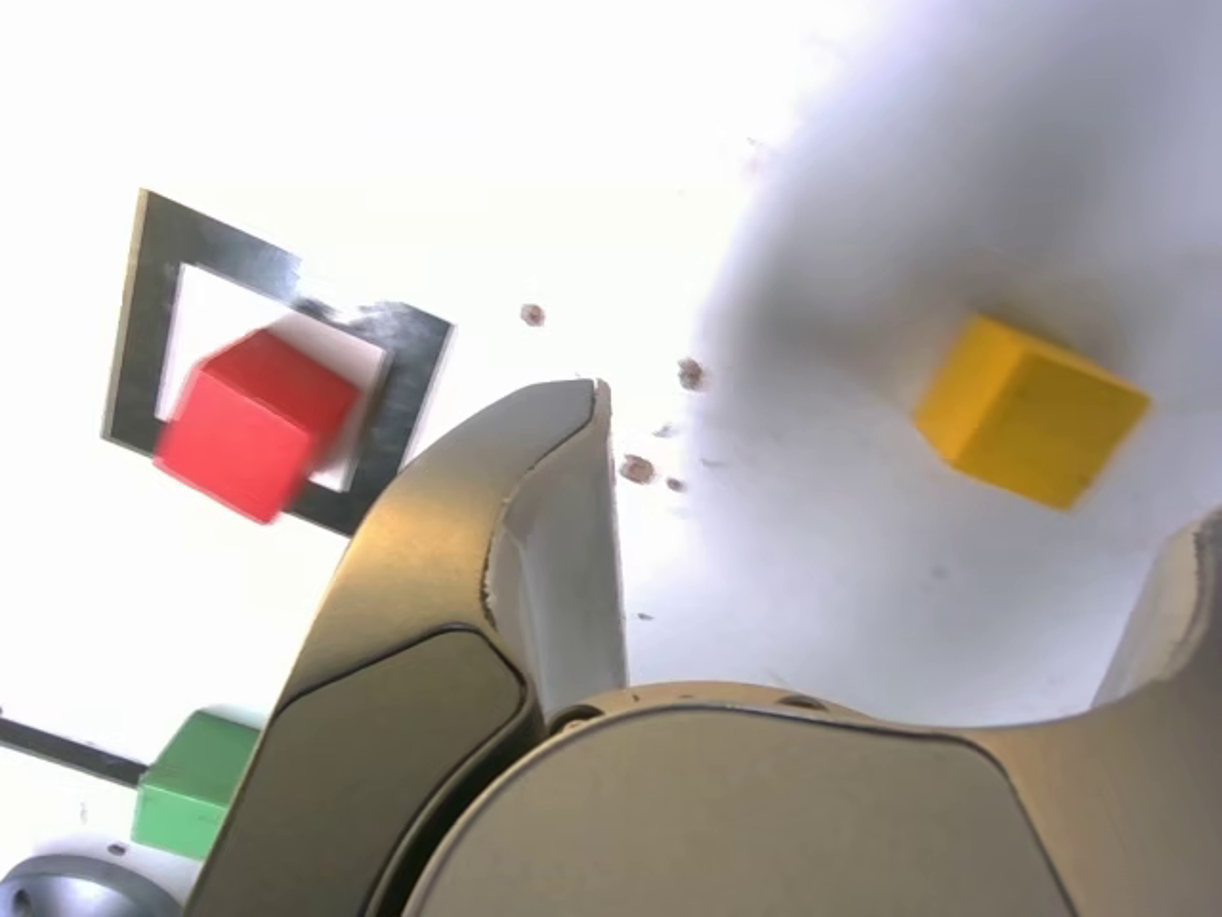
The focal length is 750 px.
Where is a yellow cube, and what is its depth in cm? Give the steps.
Position in the image: (1024, 415)
Edges: (940, 368), (1107, 461)
Span in pixels = √((1107 − 940)² + (461 − 368)²) = 191 px
True span ≈ 5.4 cm
Distance = focal length × true span / span in pixels = 750 × 5.4 / 191 = 21.2 cm
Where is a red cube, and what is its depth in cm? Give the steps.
Position in the image: (260, 411)
Edges: (208, 493), (297, 350)
Span in pixels = √((297 − 208)² + (493 − 350)²) = 168 px
True span ≈ 5.4 cm
Distance = focal length × true span / span in pixels = 750 × 5.4 / 168 = 24.1 cm
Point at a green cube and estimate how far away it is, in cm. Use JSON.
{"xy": [188, 788], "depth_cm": 30.2}
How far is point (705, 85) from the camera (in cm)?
21.0
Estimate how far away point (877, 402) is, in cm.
24.8
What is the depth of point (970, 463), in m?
0.213
